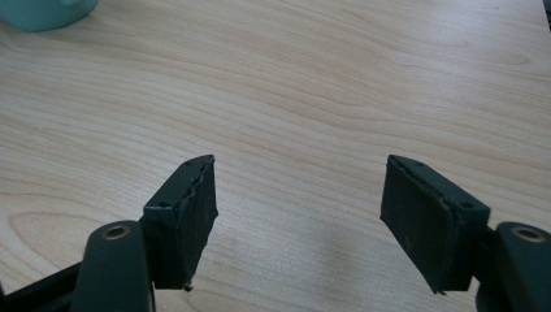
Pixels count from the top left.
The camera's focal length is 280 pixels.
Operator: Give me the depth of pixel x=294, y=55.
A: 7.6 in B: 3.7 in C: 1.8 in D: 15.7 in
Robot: A
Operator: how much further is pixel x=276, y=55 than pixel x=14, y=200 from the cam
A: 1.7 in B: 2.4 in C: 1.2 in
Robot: B
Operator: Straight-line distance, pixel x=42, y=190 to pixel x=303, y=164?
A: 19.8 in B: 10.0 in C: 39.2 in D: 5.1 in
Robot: D
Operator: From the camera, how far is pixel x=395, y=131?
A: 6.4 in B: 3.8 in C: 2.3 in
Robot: A
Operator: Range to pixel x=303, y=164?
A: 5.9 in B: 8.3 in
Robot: A
